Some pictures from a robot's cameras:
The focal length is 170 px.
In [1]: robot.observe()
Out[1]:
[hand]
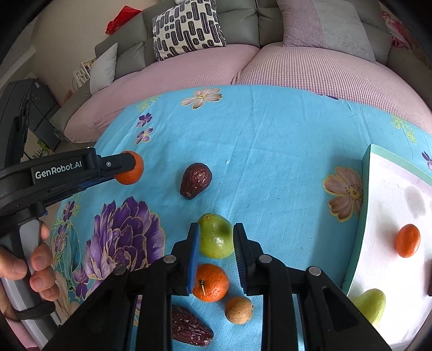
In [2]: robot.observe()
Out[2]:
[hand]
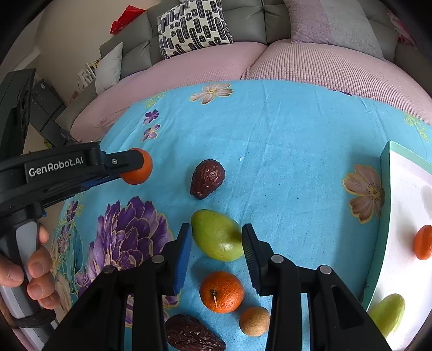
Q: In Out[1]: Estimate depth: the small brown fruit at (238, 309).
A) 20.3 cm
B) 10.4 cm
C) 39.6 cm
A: B
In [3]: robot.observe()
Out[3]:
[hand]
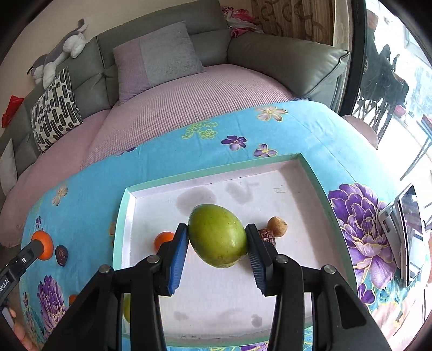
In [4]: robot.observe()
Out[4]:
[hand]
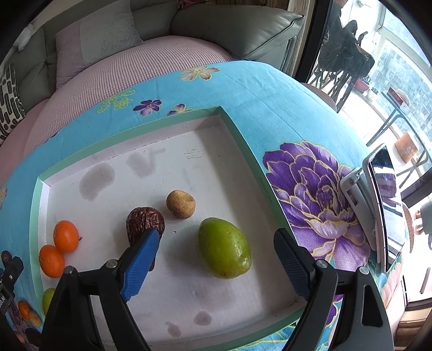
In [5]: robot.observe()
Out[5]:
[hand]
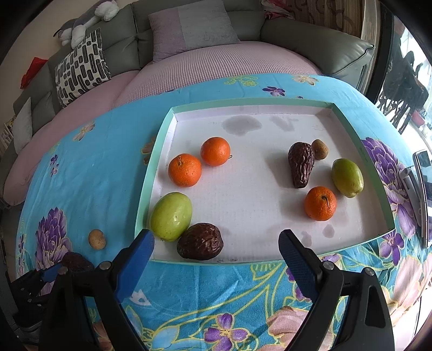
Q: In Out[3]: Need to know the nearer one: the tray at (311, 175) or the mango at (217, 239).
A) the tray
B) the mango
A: B
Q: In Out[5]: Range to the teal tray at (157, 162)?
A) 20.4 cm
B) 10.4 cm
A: A
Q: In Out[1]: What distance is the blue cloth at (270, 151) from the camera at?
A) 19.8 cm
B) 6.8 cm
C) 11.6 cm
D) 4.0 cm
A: A
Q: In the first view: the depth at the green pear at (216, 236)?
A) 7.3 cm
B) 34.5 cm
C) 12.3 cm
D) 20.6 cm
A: C
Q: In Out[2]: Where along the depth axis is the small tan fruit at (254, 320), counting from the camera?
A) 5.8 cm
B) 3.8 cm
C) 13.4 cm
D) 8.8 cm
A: D
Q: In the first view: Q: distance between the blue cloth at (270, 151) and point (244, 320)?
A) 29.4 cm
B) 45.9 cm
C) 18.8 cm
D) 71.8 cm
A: C
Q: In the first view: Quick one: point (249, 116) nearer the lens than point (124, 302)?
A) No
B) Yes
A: A
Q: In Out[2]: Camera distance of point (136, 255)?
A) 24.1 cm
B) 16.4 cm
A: B
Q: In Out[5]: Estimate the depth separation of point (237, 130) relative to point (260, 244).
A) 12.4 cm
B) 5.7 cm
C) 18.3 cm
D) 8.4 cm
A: D
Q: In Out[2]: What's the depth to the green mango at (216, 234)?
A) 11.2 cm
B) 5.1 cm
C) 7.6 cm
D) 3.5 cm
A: A
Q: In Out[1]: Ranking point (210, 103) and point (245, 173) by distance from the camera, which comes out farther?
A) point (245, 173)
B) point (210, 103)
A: B
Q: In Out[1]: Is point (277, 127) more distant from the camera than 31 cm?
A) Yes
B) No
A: B
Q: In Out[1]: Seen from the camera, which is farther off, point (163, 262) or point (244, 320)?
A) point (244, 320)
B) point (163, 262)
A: A
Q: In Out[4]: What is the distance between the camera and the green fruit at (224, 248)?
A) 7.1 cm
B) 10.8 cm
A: B
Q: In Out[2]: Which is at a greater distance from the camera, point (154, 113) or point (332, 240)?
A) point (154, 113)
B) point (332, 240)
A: A
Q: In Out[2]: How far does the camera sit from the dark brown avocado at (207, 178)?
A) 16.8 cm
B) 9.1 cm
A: A
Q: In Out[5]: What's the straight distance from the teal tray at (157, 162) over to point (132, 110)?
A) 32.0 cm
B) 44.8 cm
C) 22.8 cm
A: C
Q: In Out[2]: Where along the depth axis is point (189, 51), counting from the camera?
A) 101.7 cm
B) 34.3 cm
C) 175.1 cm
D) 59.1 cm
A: D
